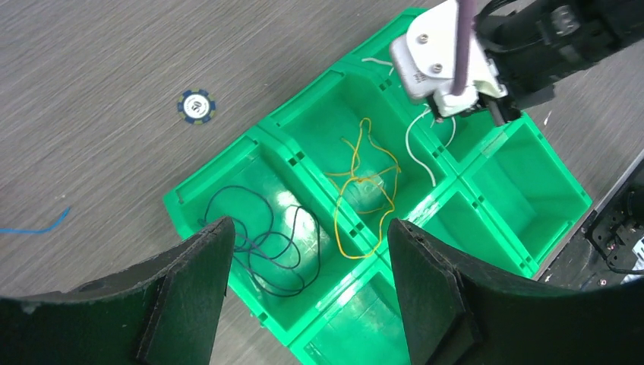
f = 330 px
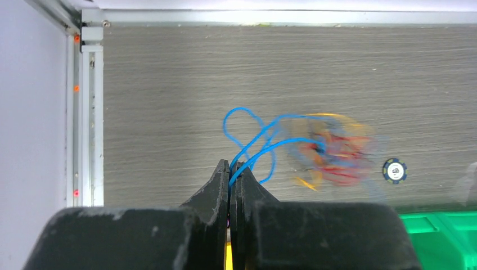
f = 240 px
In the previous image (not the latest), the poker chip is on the left.
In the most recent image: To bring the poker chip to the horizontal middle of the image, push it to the left.
